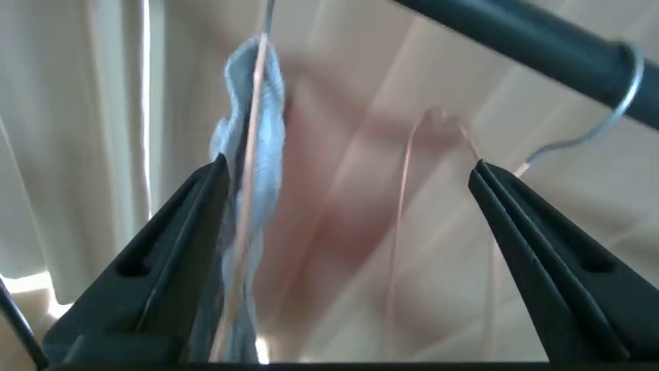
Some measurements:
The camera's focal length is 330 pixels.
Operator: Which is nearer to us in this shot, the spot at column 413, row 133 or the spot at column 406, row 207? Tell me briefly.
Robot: Looks like the spot at column 413, row 133.
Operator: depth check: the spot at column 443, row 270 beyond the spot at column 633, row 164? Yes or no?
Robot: Yes
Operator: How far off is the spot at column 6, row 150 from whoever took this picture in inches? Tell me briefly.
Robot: About 21.3 inches from the camera.
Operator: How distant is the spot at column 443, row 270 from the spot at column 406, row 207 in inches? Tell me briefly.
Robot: ~5.8 inches
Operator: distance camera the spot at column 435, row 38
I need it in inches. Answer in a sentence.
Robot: I'd estimate 11.8 inches.
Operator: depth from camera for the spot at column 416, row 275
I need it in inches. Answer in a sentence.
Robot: The depth is 21.6 inches.
